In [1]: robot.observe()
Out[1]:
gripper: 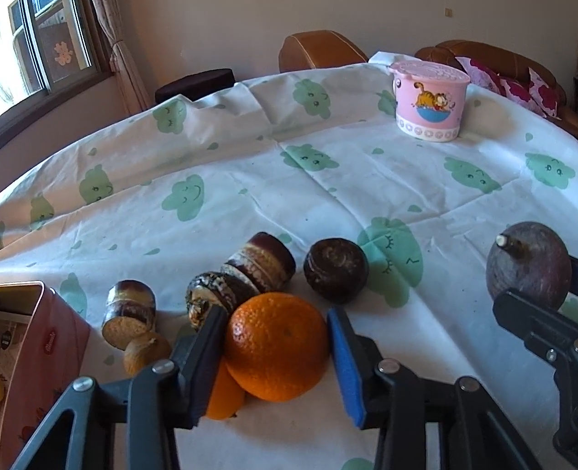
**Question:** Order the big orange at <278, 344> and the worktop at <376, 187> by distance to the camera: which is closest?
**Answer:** the big orange

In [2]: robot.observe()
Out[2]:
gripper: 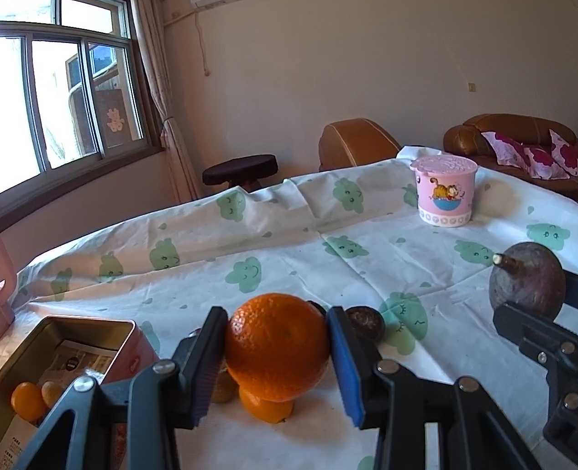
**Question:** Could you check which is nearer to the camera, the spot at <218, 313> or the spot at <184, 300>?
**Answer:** the spot at <218, 313>

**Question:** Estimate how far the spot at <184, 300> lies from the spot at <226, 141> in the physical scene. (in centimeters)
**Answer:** 233.6 centimetres

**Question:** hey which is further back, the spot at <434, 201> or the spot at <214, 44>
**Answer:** the spot at <214, 44>

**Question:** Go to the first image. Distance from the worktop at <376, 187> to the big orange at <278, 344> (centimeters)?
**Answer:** 17.3 centimetres

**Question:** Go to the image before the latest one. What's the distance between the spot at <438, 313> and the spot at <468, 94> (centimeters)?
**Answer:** 33.7 centimetres

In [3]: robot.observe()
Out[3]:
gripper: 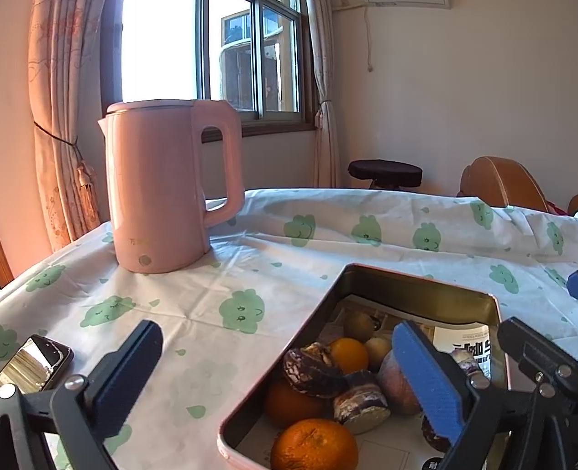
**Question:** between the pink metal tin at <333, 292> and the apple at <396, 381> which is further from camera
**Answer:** the pink metal tin

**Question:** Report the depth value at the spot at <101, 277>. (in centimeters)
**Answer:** 30.3 centimetres

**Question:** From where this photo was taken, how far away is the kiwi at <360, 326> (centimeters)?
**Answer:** 20.8 centimetres

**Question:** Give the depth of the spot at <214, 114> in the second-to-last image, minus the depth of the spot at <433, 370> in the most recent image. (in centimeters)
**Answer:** 222.0 centimetres

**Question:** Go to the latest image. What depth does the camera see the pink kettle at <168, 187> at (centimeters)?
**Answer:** 30.7 centimetres

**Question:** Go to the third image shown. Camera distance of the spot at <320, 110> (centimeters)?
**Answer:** 217.3 centimetres

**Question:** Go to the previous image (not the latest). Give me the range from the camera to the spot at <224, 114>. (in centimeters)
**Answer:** 229.4 centimetres

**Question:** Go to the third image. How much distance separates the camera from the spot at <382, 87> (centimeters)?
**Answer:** 214.5 centimetres

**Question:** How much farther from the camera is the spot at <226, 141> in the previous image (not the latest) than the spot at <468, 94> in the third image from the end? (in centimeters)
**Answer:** 209.2 centimetres

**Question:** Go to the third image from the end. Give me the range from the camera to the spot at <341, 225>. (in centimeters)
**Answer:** 19.2 centimetres

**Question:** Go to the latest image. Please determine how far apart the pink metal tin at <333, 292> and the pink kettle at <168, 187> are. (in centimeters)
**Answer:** 22.3 centimetres

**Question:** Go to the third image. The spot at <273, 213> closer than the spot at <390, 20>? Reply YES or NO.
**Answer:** YES

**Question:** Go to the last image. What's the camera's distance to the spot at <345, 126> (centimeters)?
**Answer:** 243.4 centimetres

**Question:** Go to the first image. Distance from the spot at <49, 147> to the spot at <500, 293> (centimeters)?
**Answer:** 173.7 centimetres

